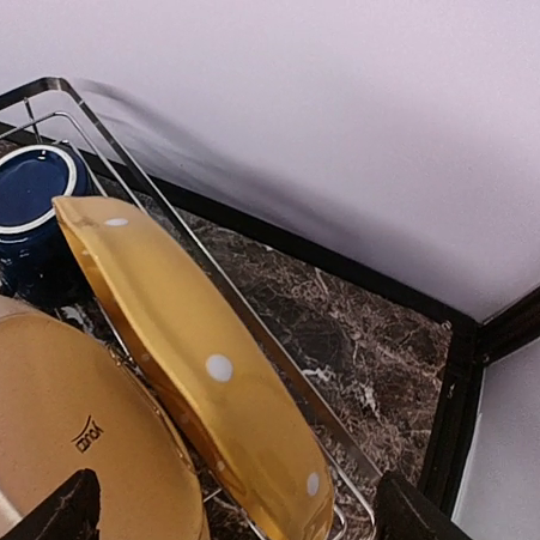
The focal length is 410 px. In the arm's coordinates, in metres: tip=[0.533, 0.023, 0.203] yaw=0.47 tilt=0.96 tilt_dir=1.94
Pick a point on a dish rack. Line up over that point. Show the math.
Dish rack: at (352, 535)
Going straight down, the gripper lands at: (236, 496)
Error right in the picture ≈ 0.110 m
Error up in the picture ≈ -0.035 m
Picture right, in the arm's axes = (cos(yaw), sin(yaw)) = (cos(0.47), sin(0.47)) = (0.892, 0.453)
Picture up, in the arm's axes = (-sin(yaw), cos(yaw)) = (-0.453, 0.892)
Move = error right × picture right + error up × picture up = 0.110 × (0.892, 0.453) + (-0.035) × (-0.453, 0.892) = (0.114, 0.019) m
New position = tip + move = (0.533, 0.023) + (0.114, 0.019) = (0.647, 0.042) m
Length of the move = √(0.114² + 0.019²) = 0.116 m
Already lined up (within 0.02 m)? 0.116 ≥ 0.02, so no
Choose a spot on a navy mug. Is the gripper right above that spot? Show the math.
Navy mug: at (14, 224)
Going straight down, the gripper lands at: (236, 496)
Error right in the picture ≈ -0.118 m
Error up in the picture ≈ 0.135 m
Picture right, in the arm's axes = (cos(yaw), sin(yaw)) = (cos(0.47), sin(0.47)) = (0.892, 0.453)
Picture up, in the arm's axes = (-sin(yaw), cos(yaw)) = (-0.453, 0.892)
Move = error right × picture right + error up × picture up = -0.118 × (0.892, 0.453) + 0.135 × (-0.453, 0.892) = (-0.166, 0.067) m
New position = tip + move = (0.533, 0.023) + (-0.166, 0.067) = (0.367, 0.090) m
Length of the move = √((-0.166)² + 0.067²) = 0.179 m
Lined up (within 0.02 m)? 0.179 ≥ 0.02, so no
